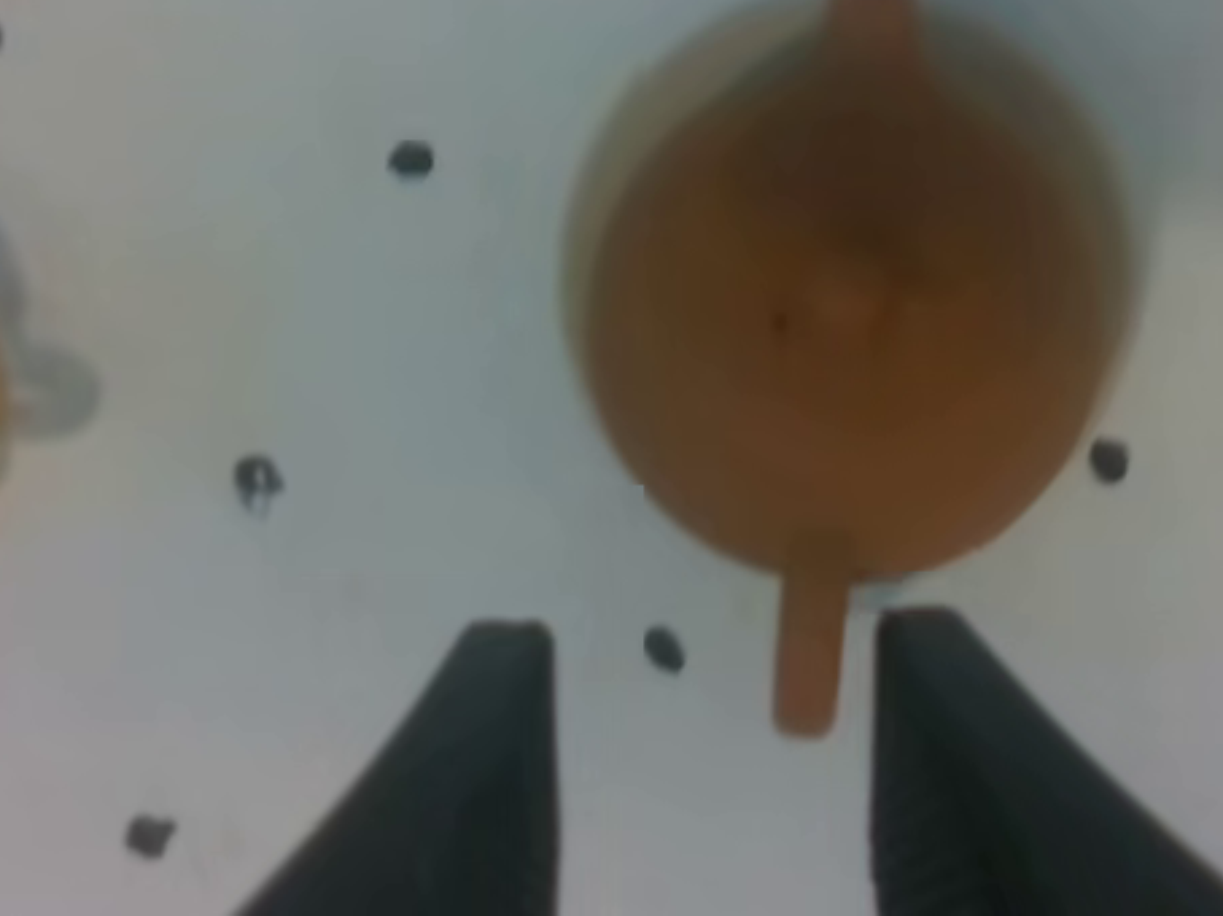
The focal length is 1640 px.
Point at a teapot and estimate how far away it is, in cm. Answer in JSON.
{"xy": [847, 300], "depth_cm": 25.1}
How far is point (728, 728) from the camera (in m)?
0.318
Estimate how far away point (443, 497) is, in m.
0.326
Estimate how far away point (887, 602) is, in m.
0.317
